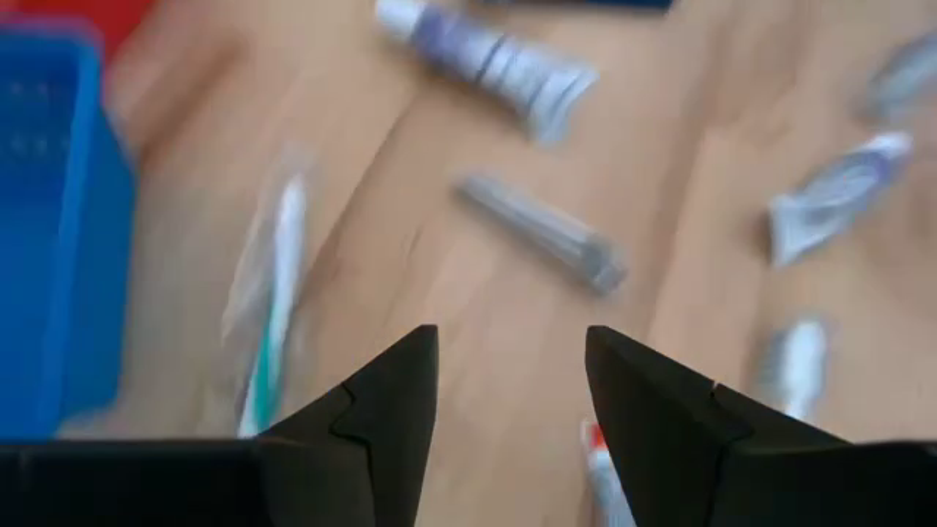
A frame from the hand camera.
[INFO] the blue-white toothbrush lateral side vs the fingertips: left
[INFO] shift to point the jaws at the silvery sachet (inches; count right and up as positive): 0.7, 0.1
[INFO] the small tube from fingertips, gripper axes (inches; use signs: + is right and up and forward): -0.1, 2.8, 4.8
[INFO] end effector to the blue-white toothbrush axial (inches): 2.2
[INFO] depth at the silvery sachet (inches): 7.7
